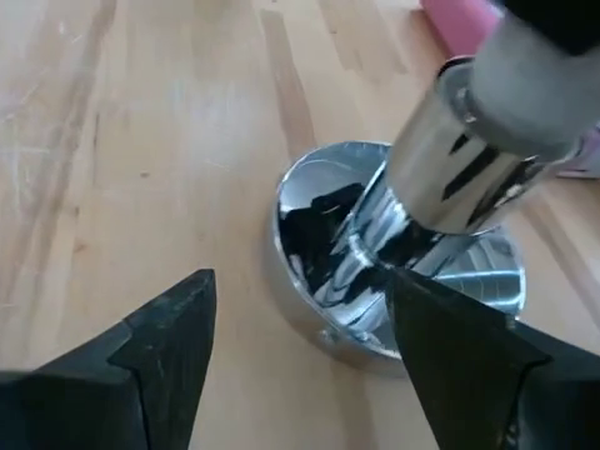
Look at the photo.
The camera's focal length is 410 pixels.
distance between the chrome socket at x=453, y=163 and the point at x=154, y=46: 180 mm.
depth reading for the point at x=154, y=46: 214 mm.
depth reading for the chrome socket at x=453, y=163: 106 mm.
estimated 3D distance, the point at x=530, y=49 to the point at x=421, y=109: 30 mm.
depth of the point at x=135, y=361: 60 mm.
